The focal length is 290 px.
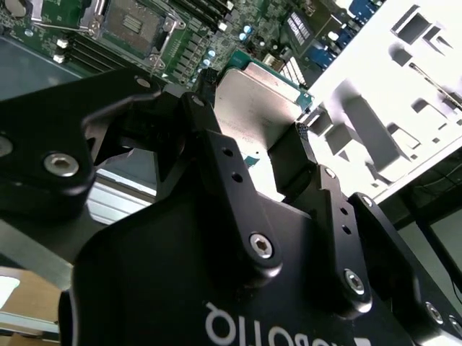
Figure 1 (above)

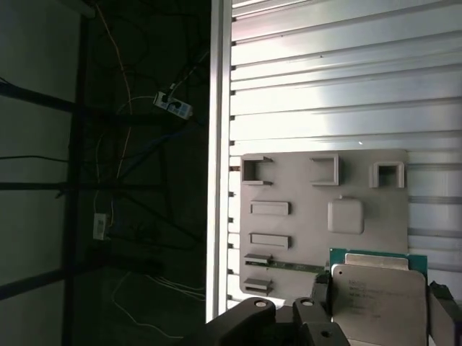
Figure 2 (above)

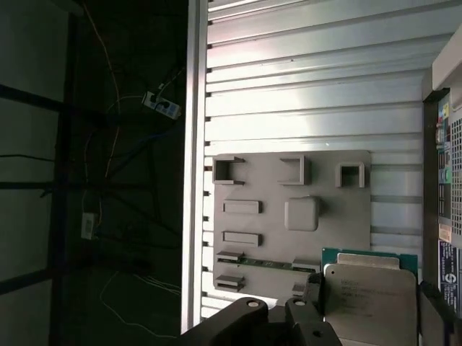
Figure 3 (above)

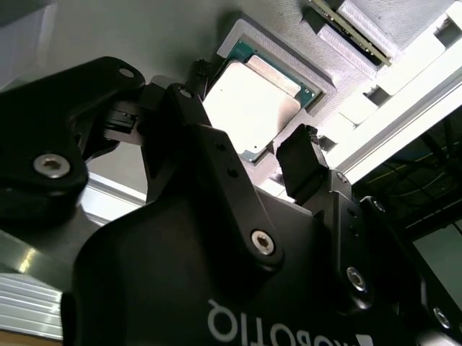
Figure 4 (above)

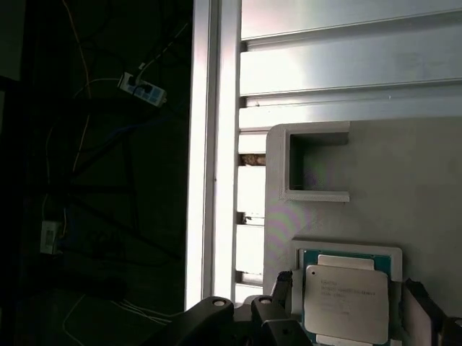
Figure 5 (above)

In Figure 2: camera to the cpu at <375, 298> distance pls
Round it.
It's 14 cm away.

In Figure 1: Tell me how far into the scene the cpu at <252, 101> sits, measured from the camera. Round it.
15 cm or so.

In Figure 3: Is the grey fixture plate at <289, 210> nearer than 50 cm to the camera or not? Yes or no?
yes

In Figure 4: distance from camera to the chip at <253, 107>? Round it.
Somewhere near 15 cm.

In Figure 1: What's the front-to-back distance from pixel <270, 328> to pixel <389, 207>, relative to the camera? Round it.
167 cm more distance.

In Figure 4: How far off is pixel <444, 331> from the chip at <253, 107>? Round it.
It's about 11 cm.

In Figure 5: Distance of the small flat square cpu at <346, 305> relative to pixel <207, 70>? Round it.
Straight line: 16 cm.

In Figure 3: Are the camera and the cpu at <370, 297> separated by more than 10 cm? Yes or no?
yes

